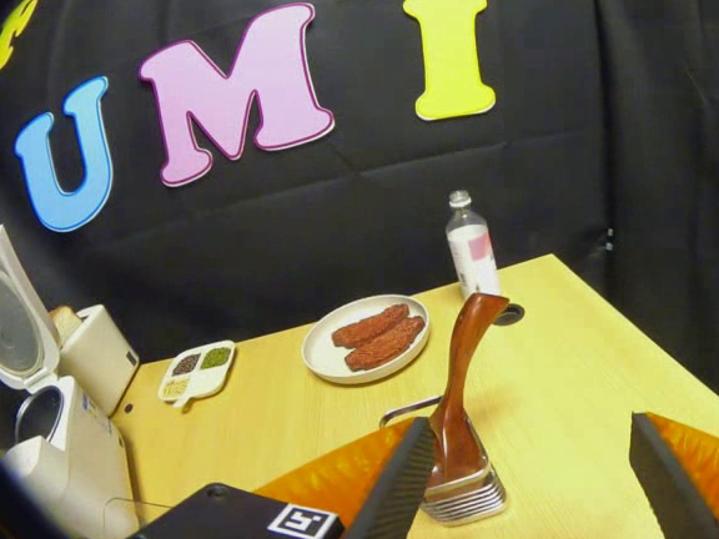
The distance between the lens and point x=260, y=236 is seven hundred eighty-two millimetres.
From the look of it, point x=628, y=300 is eight hundred eighty-two millimetres from the camera.
Of point x=452, y=44 and point x=516, y=453, the one with the larger depth is point x=452, y=44.
From the viewpoint of this photo, point x=702, y=398 is two hundred seventy-one millimetres away.
Between point x=516, y=453 and point x=702, y=398, the distance is two hundred three millimetres.
